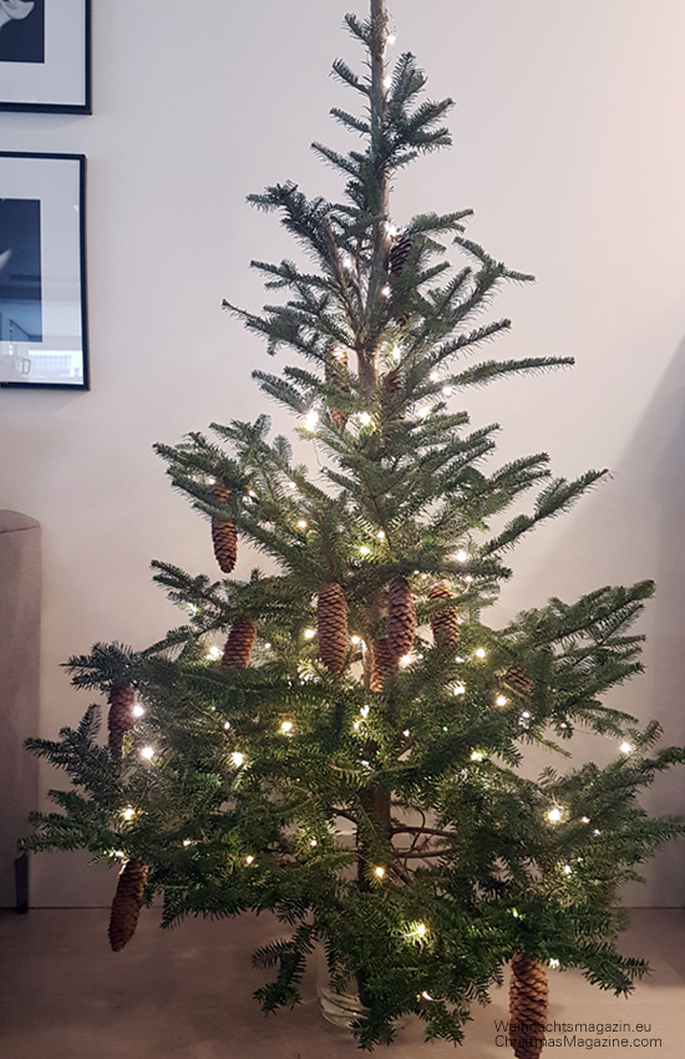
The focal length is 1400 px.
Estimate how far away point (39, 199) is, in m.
2.452
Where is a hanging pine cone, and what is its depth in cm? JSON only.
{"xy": [127, 903], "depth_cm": 188.8}
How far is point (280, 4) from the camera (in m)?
2.467
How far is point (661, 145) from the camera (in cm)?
250.2
